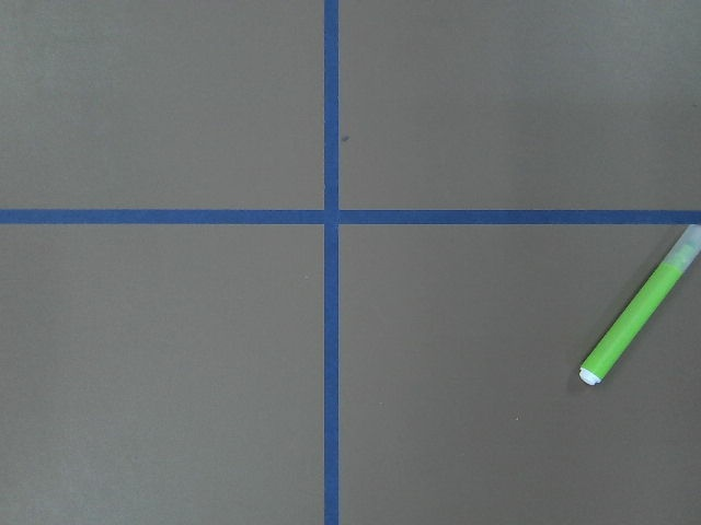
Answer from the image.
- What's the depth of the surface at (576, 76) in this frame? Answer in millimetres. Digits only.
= 362
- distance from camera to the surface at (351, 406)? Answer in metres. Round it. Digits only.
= 0.36
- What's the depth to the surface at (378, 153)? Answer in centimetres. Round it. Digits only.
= 36
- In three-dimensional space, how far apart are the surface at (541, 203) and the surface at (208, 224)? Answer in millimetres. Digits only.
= 236
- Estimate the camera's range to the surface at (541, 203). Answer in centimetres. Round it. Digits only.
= 36
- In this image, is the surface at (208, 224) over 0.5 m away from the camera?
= No.
